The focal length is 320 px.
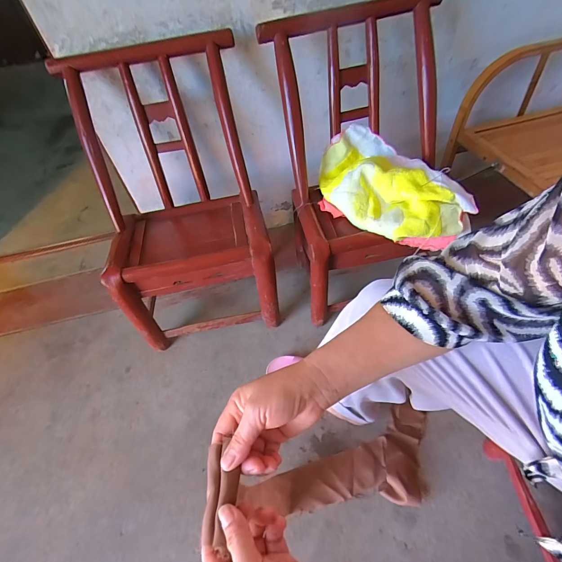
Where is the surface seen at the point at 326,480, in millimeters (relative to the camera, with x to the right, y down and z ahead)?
(99, 431, 686)

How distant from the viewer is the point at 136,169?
917 millimetres

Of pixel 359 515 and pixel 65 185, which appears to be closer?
pixel 359 515

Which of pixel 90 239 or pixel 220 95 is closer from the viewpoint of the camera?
pixel 220 95

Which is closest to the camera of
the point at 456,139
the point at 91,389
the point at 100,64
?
the point at 100,64

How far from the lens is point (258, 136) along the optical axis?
0.923 metres

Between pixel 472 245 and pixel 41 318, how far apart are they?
1.210m

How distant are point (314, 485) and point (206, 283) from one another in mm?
513

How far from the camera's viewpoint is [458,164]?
1.045m

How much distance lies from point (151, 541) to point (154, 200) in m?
0.878

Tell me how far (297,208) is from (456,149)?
592mm

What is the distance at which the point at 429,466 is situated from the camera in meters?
0.673

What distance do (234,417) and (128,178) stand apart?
33.85 inches

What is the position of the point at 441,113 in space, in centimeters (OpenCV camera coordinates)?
(51.8, -54.0, 102.5)

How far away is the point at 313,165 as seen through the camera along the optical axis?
1.084 metres

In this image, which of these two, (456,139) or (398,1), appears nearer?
(398,1)

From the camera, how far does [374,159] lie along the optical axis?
75.3 cm

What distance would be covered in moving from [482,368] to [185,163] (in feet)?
2.821

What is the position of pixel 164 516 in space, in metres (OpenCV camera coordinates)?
(-0.247, 0.502, 0.676)

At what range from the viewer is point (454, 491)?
64.5 centimetres

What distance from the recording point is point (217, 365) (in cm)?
87.4

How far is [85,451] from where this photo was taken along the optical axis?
76.1 cm

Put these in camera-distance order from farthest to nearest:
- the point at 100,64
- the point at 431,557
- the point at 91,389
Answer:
the point at 91,389 → the point at 100,64 → the point at 431,557
